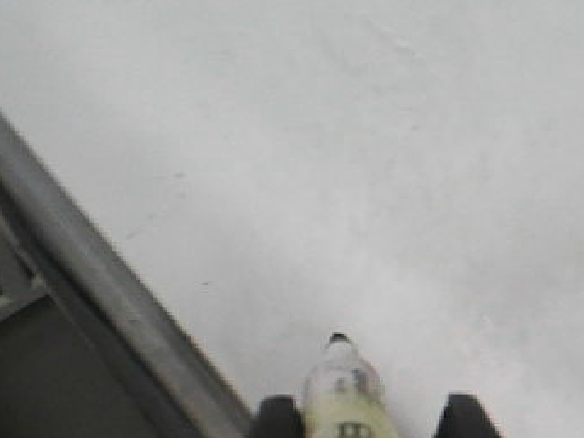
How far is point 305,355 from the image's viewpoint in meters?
0.28

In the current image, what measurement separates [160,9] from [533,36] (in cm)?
15.0

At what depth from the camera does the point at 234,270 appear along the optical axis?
0.30 metres

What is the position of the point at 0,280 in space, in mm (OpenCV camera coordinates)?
(-402, 86, 1214)

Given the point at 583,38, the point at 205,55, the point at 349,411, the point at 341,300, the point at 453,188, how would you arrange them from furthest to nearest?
the point at 205,55 > the point at 341,300 > the point at 453,188 > the point at 583,38 > the point at 349,411

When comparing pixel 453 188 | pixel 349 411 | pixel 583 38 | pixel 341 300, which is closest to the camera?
pixel 349 411

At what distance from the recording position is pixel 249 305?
0.959 ft

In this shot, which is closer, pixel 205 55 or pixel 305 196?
pixel 305 196

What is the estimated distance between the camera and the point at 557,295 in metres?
0.23

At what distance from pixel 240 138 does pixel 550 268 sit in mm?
121

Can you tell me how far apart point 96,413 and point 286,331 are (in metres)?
1.00

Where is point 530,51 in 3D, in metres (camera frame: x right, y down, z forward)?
(0.069, -0.048, 0.236)

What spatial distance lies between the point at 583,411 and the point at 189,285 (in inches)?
5.83

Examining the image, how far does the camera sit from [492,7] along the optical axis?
244mm

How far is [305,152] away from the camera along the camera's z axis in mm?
282

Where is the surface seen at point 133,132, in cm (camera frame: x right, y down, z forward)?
(-6.0, -3.3, 32.9)

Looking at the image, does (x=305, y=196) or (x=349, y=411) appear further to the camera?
(x=305, y=196)

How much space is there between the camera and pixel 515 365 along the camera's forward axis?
235mm

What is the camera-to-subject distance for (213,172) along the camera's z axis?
305 millimetres

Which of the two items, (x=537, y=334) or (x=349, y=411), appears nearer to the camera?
(x=349, y=411)

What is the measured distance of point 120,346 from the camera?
0.33m

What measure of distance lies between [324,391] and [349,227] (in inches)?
6.33

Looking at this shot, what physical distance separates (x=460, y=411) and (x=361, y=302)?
16.0 centimetres
